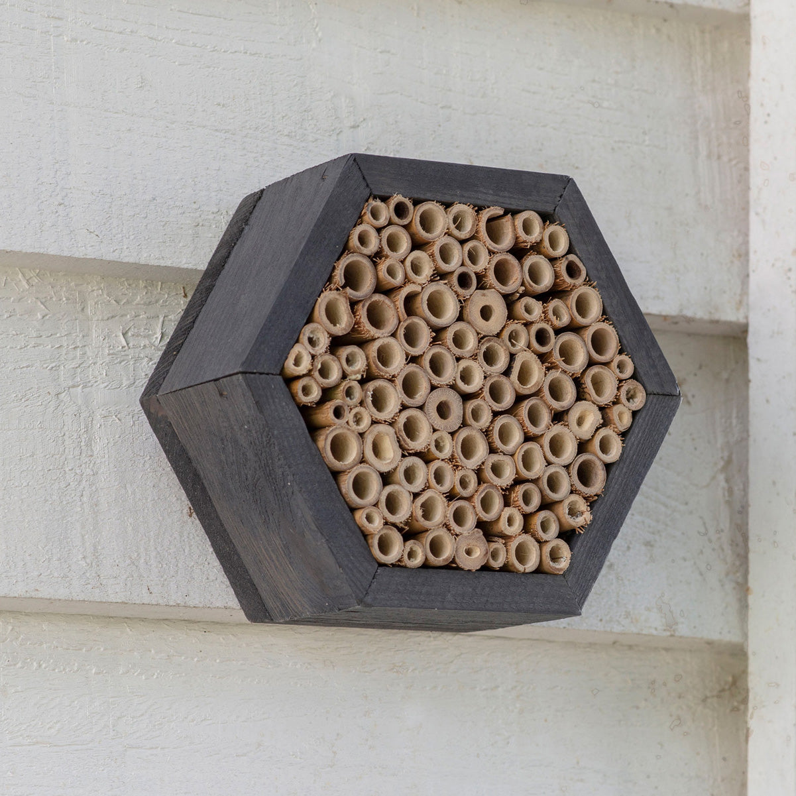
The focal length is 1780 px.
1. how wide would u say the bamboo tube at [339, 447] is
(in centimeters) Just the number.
1.9
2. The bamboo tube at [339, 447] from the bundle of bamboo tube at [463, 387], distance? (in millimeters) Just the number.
56
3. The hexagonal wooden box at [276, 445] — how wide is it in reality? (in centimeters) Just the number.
18.8
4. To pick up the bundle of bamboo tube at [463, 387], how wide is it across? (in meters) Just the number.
0.149
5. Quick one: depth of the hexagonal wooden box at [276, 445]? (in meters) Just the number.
0.651
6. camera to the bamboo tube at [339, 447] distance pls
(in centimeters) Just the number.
66.3
